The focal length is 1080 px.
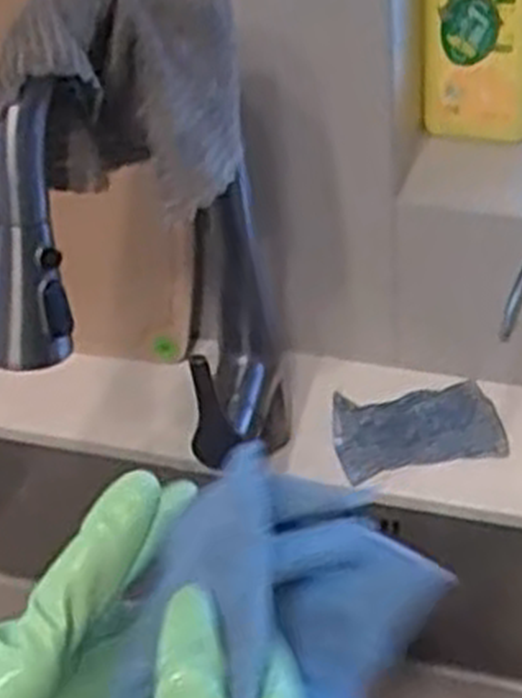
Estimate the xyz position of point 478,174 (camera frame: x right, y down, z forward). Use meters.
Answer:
(0.173, -0.138, 0.851)

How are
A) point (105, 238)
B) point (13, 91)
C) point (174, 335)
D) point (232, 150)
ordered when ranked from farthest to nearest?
point (174, 335) → point (105, 238) → point (232, 150) → point (13, 91)

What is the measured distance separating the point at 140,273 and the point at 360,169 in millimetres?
201

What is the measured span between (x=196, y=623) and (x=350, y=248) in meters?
0.521

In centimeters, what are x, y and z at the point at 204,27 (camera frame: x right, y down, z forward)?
(-3.0, -17.3, 59.2)

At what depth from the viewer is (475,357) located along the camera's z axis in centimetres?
90.3

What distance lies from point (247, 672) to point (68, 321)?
10.41 inches

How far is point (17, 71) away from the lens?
54.2cm

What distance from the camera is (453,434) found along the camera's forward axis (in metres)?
0.854

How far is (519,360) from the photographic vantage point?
884 mm

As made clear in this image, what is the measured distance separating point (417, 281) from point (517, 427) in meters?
0.144

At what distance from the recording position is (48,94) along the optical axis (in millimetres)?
548

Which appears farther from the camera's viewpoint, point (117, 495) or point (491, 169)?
point (491, 169)

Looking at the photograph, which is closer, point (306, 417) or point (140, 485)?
point (140, 485)

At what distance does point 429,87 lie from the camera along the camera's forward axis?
2.810 ft

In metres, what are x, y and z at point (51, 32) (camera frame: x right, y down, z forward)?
(-0.100, -0.153, 0.537)

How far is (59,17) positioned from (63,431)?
0.476 meters

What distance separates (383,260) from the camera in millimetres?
868

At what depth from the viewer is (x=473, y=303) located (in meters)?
0.881

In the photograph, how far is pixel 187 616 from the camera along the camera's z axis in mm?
392

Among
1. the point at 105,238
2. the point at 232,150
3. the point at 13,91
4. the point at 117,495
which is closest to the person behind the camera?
the point at 117,495

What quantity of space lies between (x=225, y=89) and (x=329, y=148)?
226 millimetres
